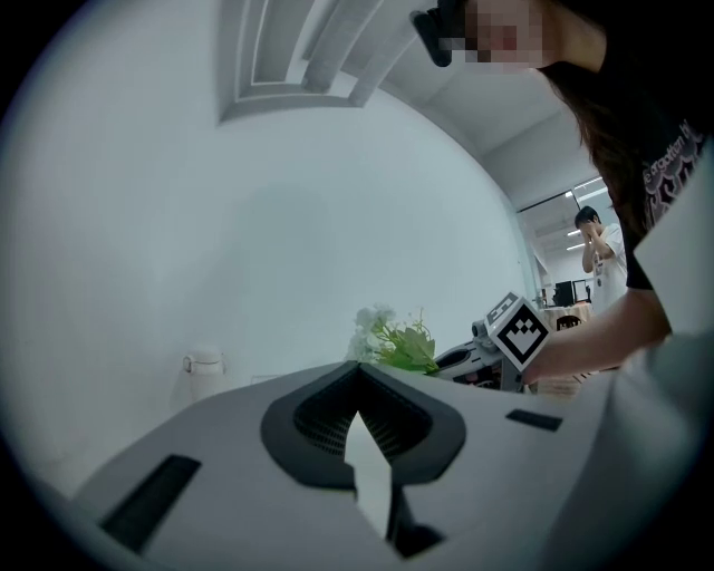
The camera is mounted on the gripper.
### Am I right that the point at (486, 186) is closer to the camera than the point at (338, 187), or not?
No.

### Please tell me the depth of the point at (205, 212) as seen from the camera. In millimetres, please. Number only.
277

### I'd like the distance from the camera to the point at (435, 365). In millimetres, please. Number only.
229

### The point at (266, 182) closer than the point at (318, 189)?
Yes.

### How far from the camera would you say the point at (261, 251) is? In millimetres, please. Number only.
327

